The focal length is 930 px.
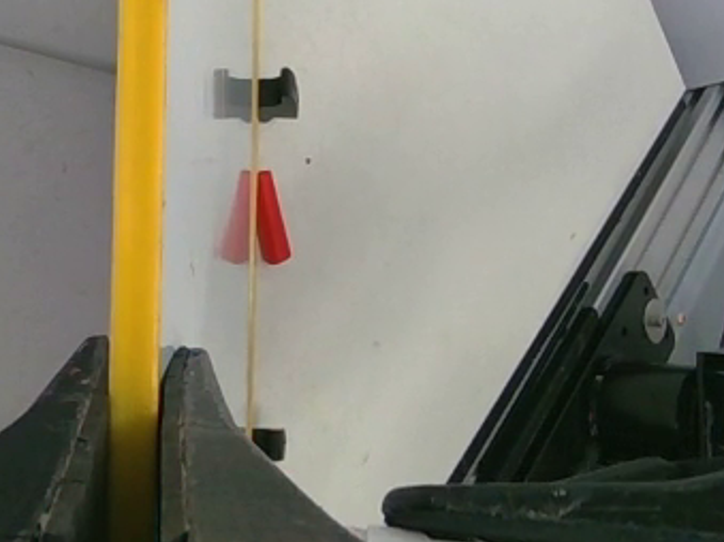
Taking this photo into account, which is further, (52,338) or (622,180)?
(622,180)

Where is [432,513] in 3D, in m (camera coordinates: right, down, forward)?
(0.010, 0.038, 0.150)

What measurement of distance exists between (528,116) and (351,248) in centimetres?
18.0

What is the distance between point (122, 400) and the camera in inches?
4.41

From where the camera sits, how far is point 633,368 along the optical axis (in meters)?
0.601

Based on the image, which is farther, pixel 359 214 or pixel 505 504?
pixel 359 214

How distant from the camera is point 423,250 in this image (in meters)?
0.509

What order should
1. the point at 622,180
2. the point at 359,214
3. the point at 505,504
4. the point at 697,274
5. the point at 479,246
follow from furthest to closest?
the point at 697,274
the point at 622,180
the point at 479,246
the point at 359,214
the point at 505,504

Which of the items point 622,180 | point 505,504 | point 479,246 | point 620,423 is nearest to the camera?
point 505,504

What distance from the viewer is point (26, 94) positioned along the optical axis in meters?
0.334

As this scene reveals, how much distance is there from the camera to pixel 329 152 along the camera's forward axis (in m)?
0.457

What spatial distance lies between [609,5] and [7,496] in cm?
64.9

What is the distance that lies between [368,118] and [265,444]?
0.175 metres

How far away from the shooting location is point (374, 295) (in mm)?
479

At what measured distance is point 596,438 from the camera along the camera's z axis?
603 millimetres

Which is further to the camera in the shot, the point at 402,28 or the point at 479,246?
the point at 479,246

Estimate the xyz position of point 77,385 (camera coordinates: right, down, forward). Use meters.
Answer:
(-0.036, 0.015, 0.114)

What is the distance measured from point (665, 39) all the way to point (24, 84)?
0.530 m

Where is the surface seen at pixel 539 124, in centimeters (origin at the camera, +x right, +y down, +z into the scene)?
(10.5, -9.0, 59.7)

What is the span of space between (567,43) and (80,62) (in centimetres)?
36.7

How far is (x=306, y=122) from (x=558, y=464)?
0.888ft

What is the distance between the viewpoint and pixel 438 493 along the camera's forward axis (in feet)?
0.498

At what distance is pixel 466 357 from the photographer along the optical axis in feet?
1.762
